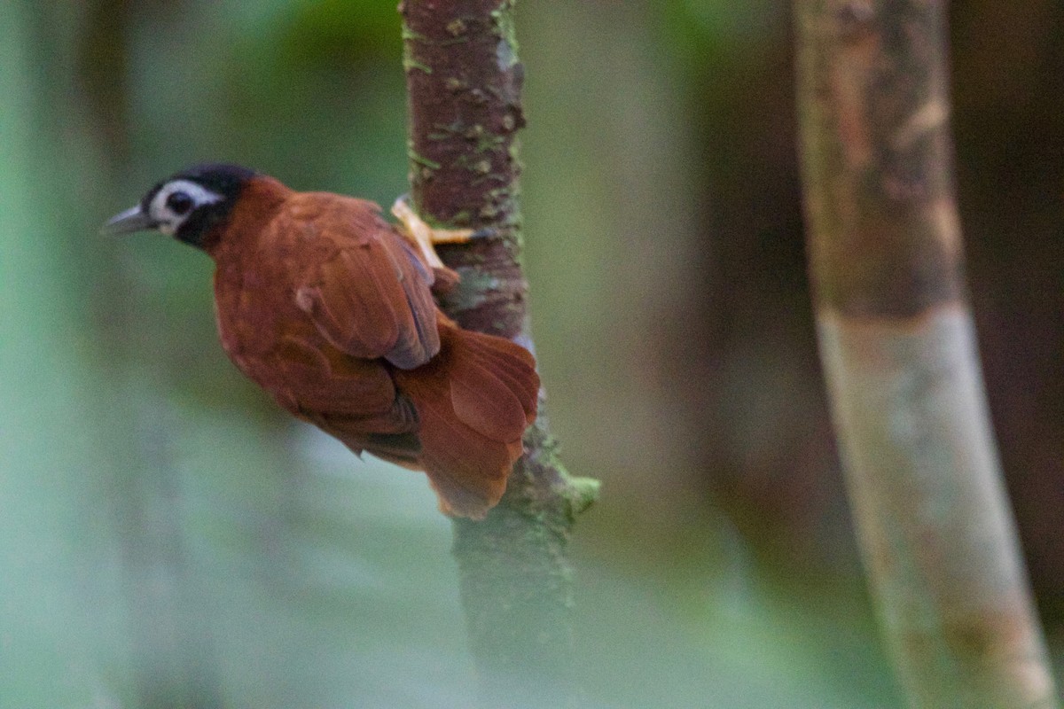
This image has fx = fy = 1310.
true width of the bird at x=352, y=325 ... 66 mm
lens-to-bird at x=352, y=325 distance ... 369 mm
